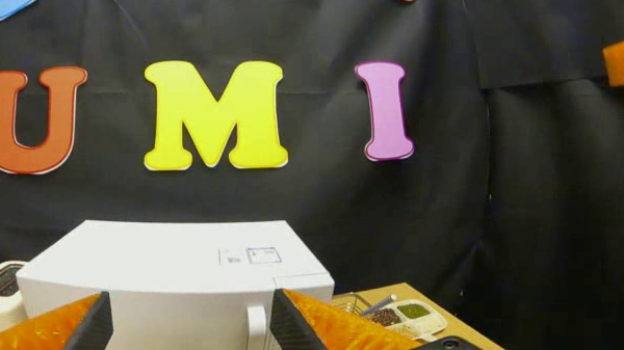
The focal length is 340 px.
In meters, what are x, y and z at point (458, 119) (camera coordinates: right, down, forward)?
(0.465, -0.174, 0.952)

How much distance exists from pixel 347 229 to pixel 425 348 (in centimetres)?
77.1

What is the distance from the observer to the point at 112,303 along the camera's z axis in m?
0.299

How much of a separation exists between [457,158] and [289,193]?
1.780 ft

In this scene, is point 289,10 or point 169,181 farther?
point 289,10

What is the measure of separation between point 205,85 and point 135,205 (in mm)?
355

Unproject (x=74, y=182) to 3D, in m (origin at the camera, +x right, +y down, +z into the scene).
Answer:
(-0.519, 0.028, 0.599)

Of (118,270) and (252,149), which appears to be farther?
(252,149)

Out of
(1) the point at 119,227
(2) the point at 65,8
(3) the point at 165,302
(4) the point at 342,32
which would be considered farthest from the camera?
(4) the point at 342,32

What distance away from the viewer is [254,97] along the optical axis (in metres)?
0.754

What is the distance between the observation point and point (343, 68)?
0.832 m

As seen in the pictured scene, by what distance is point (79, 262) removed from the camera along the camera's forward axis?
1.088 ft

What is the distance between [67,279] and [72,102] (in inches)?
20.35

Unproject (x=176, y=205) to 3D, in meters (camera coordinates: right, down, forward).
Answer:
(-0.303, 0.082, 0.704)

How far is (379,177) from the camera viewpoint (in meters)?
0.873

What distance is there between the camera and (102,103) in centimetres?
61.6

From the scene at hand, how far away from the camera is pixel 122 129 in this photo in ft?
2.101

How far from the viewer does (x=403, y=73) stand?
2.880ft

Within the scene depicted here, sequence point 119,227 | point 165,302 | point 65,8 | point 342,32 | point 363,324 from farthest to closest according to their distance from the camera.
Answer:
1. point 342,32
2. point 65,8
3. point 119,227
4. point 165,302
5. point 363,324

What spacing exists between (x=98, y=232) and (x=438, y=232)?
0.901m

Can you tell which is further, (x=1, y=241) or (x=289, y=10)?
(x=289, y=10)

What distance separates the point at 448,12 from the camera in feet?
3.094

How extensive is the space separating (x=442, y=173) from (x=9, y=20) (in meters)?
1.285
